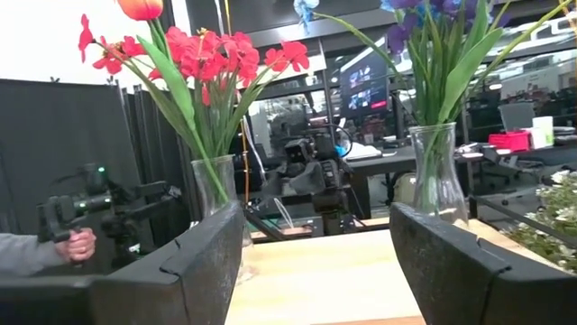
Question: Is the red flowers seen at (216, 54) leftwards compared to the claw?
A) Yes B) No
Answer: A)

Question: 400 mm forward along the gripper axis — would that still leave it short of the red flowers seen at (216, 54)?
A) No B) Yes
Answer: A)

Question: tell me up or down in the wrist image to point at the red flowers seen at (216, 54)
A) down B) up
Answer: B)

